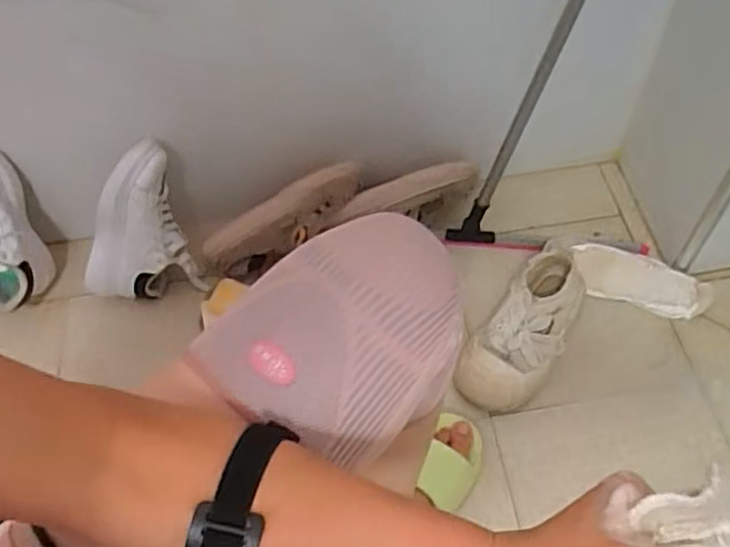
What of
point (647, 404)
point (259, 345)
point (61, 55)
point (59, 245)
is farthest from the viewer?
point (59, 245)

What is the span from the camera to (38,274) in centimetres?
95.6

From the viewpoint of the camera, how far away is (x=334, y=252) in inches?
16.65

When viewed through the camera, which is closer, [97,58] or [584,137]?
[97,58]

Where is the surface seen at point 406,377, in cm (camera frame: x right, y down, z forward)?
(2.7, 6.6, 41.4)

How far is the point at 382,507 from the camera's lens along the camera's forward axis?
335 mm

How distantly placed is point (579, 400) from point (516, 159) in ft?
1.56

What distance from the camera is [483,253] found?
101.9 cm

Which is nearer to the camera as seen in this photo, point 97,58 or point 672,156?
point 97,58

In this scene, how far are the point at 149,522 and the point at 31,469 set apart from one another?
0.07m

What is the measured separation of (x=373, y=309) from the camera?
399 millimetres

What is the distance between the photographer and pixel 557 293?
0.89 metres

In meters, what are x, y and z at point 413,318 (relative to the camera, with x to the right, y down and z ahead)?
(0.031, 0.028, 0.405)

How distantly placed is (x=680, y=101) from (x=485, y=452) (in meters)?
0.63

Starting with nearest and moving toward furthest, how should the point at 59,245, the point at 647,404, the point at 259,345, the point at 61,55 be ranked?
the point at 259,345, the point at 61,55, the point at 647,404, the point at 59,245

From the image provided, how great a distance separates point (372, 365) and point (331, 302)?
46mm

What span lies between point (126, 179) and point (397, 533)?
67.8cm

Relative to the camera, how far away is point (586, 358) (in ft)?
2.97

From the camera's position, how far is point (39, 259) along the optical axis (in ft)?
3.13

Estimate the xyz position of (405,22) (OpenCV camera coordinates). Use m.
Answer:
(0.057, -0.349, 0.890)

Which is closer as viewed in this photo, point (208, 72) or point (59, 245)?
point (208, 72)

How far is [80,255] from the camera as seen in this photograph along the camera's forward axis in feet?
3.46

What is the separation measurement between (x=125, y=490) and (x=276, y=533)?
79 millimetres
